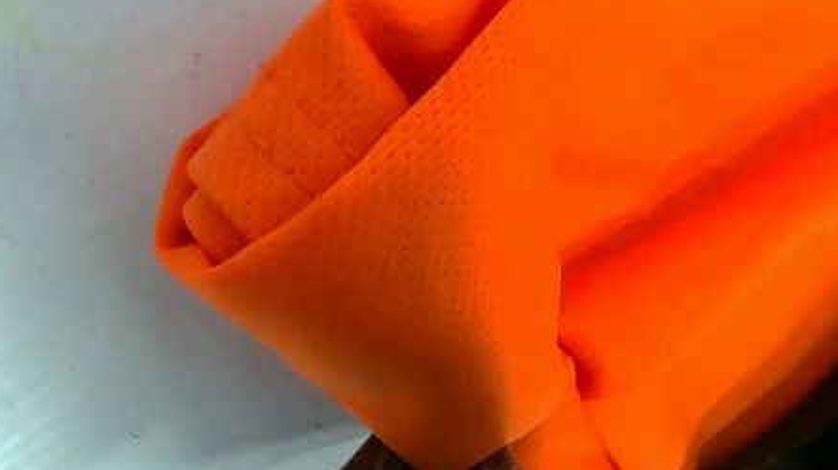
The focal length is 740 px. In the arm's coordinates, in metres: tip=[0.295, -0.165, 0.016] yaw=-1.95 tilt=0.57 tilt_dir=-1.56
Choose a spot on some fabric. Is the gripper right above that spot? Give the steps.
Fabric: pixel (564, 198)
Spot straight below the gripper: (441, 434)
Error right in the picture ≈ 0.029 m
Error up in the picture ≈ 0.044 m
Picture right, in the arm's axes = (cos(yaw), sin(yaw)) = (cos(-1.95), sin(-1.95)) = (-0.370, -0.929)
Picture up, in the arm's axes = (-sin(yaw), cos(yaw)) = (0.929, -0.370)
Move = error right · picture right + error up · picture up = 0.029 · (-0.370, -0.929) + 0.044 · (0.929, -0.370) = (0.030, -0.043) m
New position = tip + move = (0.295, -0.165) + (0.030, -0.043) = (0.325, -0.208) m
Length of the move = √(0.030² + (-0.043)²) = 0.052 m
Lined up (within 0.02 m)? 0.052 ≥ 0.02, so no
